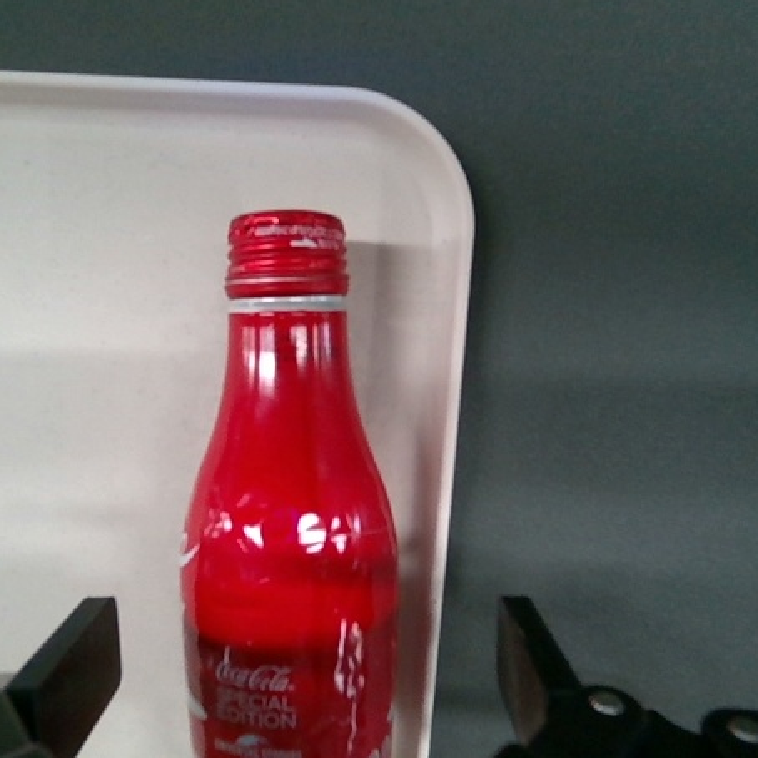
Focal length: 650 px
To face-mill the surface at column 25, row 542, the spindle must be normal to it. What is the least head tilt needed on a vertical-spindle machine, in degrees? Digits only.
1

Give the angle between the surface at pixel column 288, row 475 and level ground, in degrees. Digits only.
17

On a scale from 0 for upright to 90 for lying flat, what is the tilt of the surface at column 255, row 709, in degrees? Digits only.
83

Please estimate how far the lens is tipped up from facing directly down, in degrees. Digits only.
5

